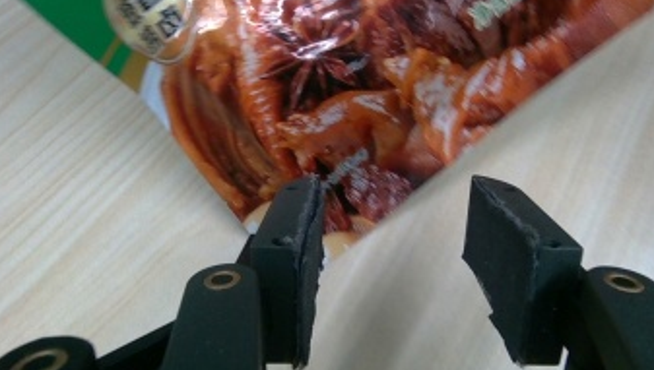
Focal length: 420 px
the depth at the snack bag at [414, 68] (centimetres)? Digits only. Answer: 13.5
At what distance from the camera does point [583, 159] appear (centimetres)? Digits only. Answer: 15.0
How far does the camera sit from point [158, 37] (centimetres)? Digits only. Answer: 12.4
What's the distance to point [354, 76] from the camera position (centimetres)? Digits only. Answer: 13.3
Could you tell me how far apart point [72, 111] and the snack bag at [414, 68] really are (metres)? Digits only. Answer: 0.148
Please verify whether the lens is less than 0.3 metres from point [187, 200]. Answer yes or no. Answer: Yes.
